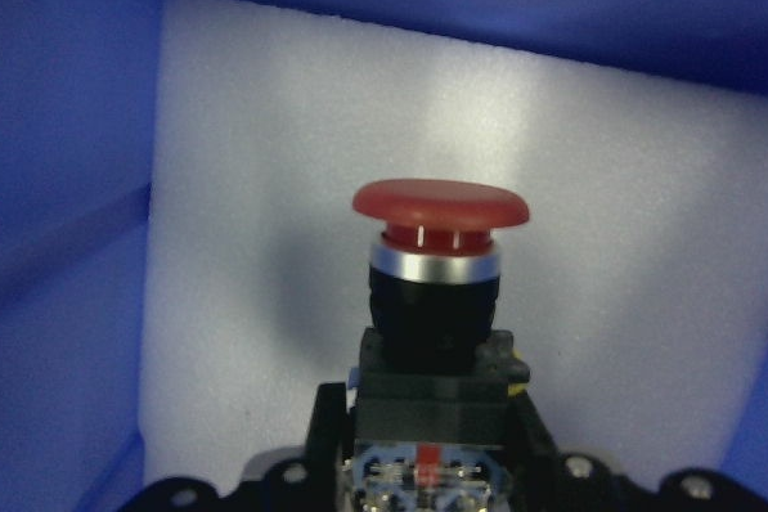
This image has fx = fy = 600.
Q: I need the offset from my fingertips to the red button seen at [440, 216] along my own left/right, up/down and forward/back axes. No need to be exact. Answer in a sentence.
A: My fingers reach the red button seen at [440, 216] once I move 0 centimeters to the right, 6 centimeters up and 2 centimeters back.
